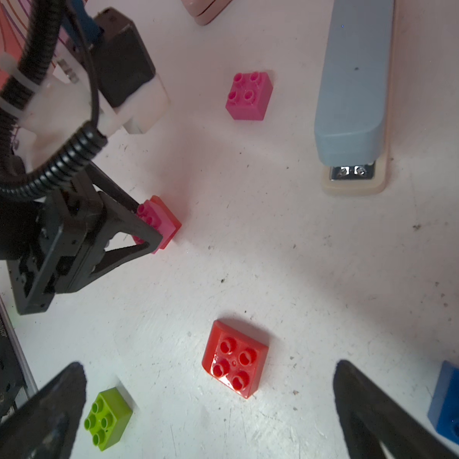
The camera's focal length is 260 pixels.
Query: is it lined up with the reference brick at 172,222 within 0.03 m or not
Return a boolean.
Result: False
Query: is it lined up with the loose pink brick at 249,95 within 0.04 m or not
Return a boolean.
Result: False
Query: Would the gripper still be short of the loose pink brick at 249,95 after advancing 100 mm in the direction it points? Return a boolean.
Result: True
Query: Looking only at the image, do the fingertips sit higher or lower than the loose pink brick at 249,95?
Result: The fingertips are lower in the image.
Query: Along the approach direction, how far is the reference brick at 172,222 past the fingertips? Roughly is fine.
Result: I'd say 16 cm.
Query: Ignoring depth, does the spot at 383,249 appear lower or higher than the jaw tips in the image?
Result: In the image, the spot at 383,249 appears higher than the jaw tips.
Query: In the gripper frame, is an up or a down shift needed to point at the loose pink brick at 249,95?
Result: It's up.
